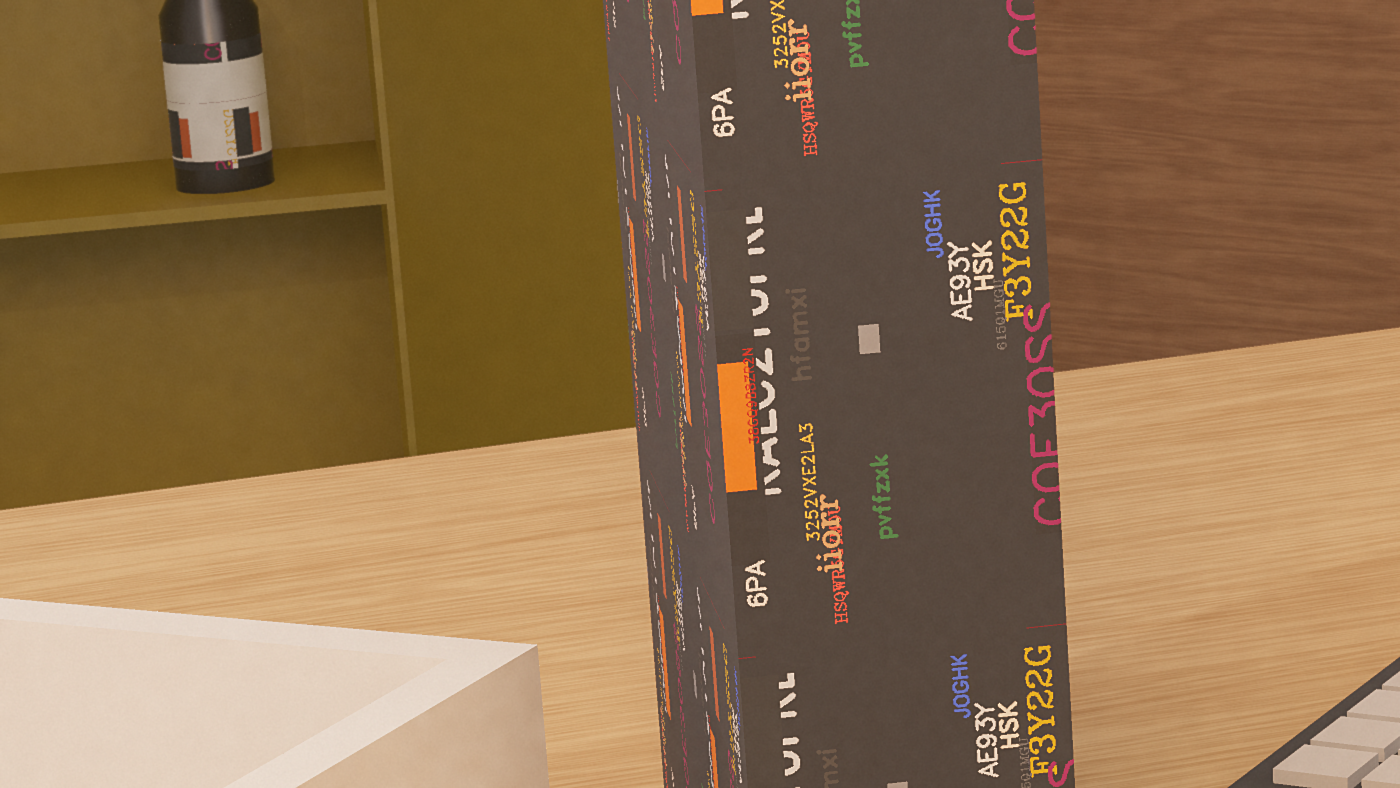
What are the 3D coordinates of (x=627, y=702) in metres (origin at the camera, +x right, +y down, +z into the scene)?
(-0.017, 0.071, 0.941)

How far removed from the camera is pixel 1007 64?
2.250 feet

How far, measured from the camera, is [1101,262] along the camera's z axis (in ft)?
11.355

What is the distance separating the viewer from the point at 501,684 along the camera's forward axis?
72.2cm

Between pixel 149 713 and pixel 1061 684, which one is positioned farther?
pixel 149 713

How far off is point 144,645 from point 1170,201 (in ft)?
8.852

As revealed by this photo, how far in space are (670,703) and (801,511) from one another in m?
0.149

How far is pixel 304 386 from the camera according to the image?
2.706m

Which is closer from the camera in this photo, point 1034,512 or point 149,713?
point 1034,512

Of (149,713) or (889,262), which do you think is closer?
(889,262)

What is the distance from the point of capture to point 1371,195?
3280 millimetres

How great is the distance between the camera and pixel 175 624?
762mm

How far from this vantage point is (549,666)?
973 mm

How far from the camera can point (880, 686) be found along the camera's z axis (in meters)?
0.708

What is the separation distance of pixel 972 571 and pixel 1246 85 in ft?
8.762

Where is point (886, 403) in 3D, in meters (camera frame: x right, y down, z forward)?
(0.032, 0.002, 0.696)

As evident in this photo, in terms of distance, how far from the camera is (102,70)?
8.675 ft

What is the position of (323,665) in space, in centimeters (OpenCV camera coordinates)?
(-6.9, 5.0, 74.1)

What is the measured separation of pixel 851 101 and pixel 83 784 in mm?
210

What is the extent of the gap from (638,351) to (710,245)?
0.485 feet

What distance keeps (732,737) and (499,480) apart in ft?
1.407
